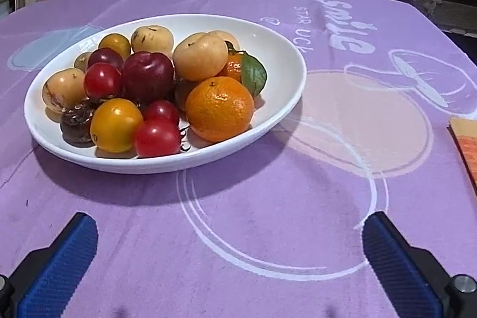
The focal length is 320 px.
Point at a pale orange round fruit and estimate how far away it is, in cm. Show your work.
Pixel: (221, 105)
Edges: (188, 122), (250, 94)
Span in pixels = √((250 - 188)² + (122 - 94)²) = 68 px
Real span ≈ 4.7 cm
Depth = focal length · real span / span in pixels = 320 · 4.7 / 68 = 22.1 cm
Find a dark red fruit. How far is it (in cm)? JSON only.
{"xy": [103, 82], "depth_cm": 22.8}
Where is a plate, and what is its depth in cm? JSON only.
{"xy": [285, 65], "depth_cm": 29.5}
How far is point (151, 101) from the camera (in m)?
0.236
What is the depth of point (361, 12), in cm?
51.1
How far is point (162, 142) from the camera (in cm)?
20.4
